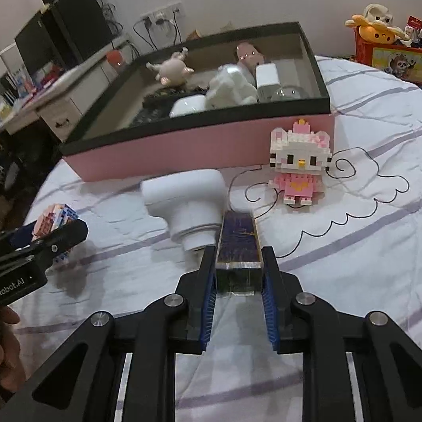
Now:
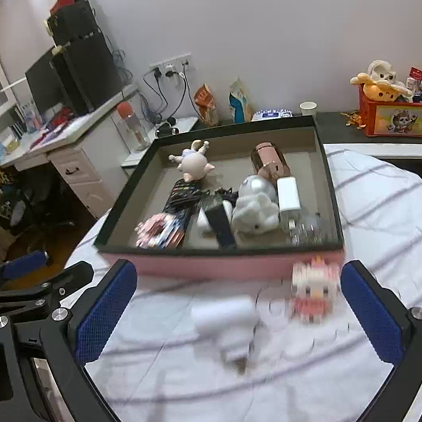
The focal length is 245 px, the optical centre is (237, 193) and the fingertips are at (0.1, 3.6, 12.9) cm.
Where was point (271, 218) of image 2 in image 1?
[248, 99]
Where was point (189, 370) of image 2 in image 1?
[143, 276]
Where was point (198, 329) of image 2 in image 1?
[150, 210]
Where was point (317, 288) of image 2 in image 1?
[301, 155]
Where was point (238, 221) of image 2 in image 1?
[212, 105]
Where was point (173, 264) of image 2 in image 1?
[139, 150]
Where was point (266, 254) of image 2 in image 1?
[238, 119]
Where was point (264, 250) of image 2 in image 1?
[236, 112]
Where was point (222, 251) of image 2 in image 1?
[190, 120]
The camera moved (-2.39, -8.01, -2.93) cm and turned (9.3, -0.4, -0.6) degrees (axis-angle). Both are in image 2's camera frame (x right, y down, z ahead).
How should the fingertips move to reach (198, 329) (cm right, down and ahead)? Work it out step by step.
Match in image 1: (150, 210)
Lens distortion: too large to triangulate
Depth by eye ≈ 17.8 cm
Right of the camera ≈ -3.2 cm
Down from the camera ≈ 11.3 cm
Offset = (right, down, depth) - fingertips = (-3.2, 11.3, 17.8) - (0.1, 3.6, 12.9) = (-3.3, 7.7, 4.9) cm
Between the fingers? no
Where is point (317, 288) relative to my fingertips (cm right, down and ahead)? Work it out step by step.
Match in image 1: (301, 155)
Lens distortion: too large to triangulate
Depth by eye ≈ 18.9 cm
Right of the camera ≈ 6.8 cm
Down from the camera ≈ 8.1 cm
Offset = (right, down, depth) - fingertips = (6.8, 8.1, 18.9) - (0.1, 3.6, 12.9) = (6.7, 4.5, 6.0) cm
Between the fingers? no
